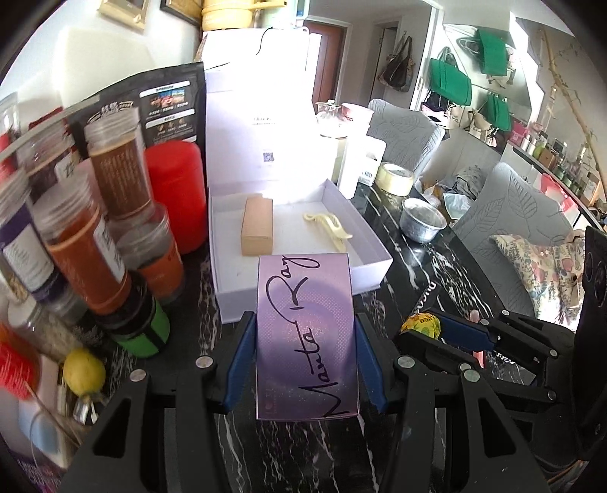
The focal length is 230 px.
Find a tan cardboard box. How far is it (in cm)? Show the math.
Location: (258, 227)
Edge pixels: (242, 225), (273, 225)
Size in pixels = 273 − 242 = 31 px
Physical size ≈ 4.5 cm
Distance = focal length × physical size / size in pixels = 230 × 4.5 / 31 = 33.4 cm
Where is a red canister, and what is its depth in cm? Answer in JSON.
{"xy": [175, 197], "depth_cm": 25.3}
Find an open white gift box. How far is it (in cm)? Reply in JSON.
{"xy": [227, 296], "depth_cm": 22.9}
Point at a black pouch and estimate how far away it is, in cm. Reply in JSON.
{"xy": [166, 110], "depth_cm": 26.9}
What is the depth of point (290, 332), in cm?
11.1
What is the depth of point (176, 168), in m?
0.235
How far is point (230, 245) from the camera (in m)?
0.347
